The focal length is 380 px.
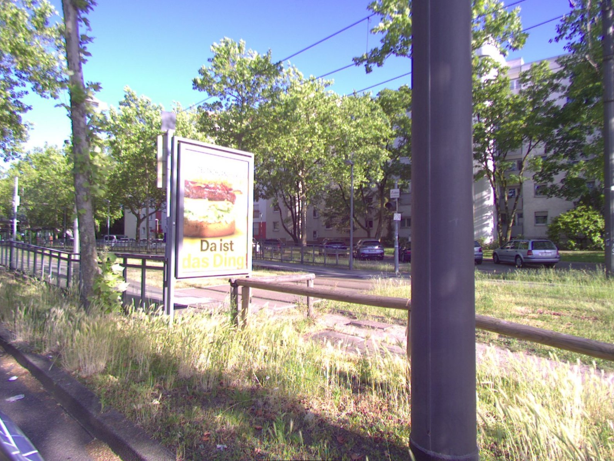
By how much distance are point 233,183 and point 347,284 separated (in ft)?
21.9

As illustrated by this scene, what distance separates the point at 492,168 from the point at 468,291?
32587 mm

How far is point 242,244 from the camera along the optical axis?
6.16 meters

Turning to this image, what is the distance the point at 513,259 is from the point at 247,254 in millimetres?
18928

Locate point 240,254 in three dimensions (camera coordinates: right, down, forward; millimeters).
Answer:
(-1068, 381, 6104)

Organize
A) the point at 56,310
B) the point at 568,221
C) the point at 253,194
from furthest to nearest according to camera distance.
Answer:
1. the point at 568,221
2. the point at 56,310
3. the point at 253,194

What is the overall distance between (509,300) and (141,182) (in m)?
36.9

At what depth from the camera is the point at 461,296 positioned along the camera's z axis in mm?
8202

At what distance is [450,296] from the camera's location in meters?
8.14

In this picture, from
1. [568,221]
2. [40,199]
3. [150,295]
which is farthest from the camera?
[40,199]

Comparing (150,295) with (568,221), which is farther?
(568,221)

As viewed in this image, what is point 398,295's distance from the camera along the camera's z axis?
885 cm

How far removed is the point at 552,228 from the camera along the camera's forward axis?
33733 mm

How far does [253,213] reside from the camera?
21.2 ft

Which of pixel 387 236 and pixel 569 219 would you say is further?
pixel 387 236

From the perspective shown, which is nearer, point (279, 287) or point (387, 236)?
point (279, 287)

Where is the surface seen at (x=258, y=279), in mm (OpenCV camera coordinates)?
(-644, 639, 5098)

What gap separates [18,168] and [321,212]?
57402 millimetres

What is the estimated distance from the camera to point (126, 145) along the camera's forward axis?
1171 inches

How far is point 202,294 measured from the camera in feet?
31.3

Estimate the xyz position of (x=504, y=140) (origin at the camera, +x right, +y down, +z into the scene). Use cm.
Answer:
(1493, -663, 2912)

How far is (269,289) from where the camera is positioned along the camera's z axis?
1052cm

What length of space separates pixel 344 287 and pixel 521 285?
183 inches
